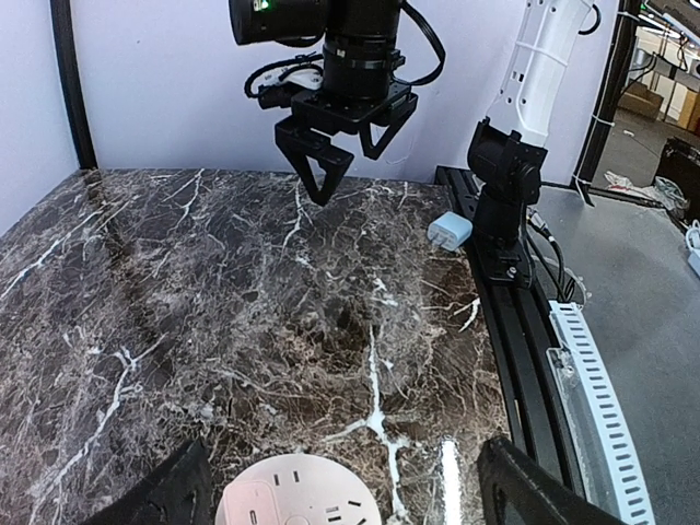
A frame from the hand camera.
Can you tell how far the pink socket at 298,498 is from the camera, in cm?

Along the camera's viewing axis, the pink socket at 298,498 is 19.8 cm out.

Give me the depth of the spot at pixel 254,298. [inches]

The estimated depth of the spot at pixel 254,298 from the camera is 14.7 in.

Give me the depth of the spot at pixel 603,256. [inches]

The spot at pixel 603,256 has a depth from the camera of 18.3 in.

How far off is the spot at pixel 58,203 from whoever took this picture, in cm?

The range from the camera to the spot at pixel 58,203 is 50.7 cm.

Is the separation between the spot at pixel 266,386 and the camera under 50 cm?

yep

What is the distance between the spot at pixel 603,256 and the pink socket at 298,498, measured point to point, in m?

The spot at pixel 603,256 and the pink socket at 298,498 sit about 0.518 m from each other.

